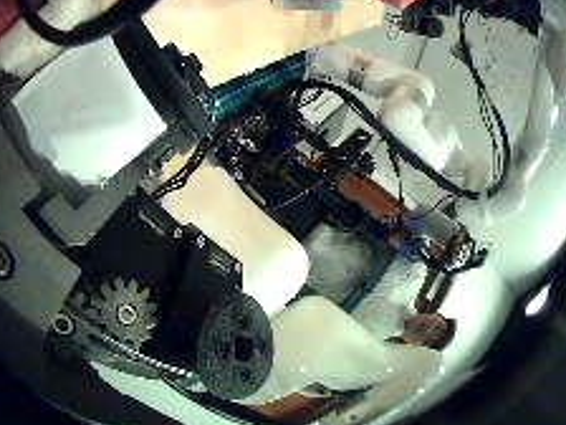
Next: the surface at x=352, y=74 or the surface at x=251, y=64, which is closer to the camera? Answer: the surface at x=251, y=64
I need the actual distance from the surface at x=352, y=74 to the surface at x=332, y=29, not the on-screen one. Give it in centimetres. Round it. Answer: about 12 centimetres
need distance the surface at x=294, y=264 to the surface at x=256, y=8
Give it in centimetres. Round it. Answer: about 33 centimetres
